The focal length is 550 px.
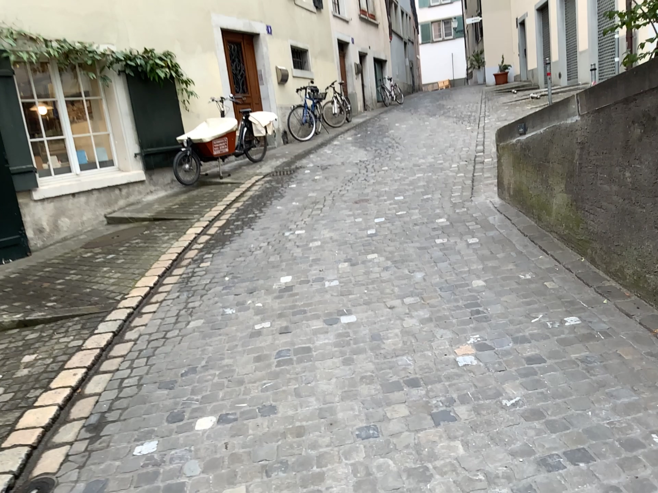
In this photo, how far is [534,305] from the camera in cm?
311

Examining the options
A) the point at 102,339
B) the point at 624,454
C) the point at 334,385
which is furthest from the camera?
the point at 102,339

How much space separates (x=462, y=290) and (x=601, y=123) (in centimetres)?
129

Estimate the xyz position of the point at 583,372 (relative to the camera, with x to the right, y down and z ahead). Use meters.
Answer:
(1.17, 0.56, 2.46)

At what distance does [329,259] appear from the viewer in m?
4.39

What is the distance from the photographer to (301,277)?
4.13 meters

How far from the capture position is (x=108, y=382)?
3092 mm

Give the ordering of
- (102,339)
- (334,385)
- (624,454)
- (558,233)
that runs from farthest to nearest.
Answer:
(558,233) → (102,339) → (334,385) → (624,454)

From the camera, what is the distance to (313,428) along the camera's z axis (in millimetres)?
2395

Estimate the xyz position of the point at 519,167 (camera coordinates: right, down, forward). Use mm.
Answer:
(1608, -656, 4504)

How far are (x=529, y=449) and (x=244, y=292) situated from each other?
8.01 ft

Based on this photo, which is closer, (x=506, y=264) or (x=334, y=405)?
(x=334, y=405)

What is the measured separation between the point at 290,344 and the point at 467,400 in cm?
114

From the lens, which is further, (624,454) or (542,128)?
(542,128)

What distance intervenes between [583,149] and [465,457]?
227cm

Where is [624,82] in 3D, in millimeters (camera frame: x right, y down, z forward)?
(1679, -918, 3057)

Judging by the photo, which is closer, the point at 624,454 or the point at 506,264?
the point at 624,454

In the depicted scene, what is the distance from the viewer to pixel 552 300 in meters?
3.14

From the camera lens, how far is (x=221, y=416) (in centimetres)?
261

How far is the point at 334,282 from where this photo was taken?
393 centimetres

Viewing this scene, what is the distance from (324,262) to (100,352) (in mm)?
1758

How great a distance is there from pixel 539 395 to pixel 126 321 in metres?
2.77

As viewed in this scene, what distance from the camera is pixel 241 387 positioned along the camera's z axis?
2.82 metres
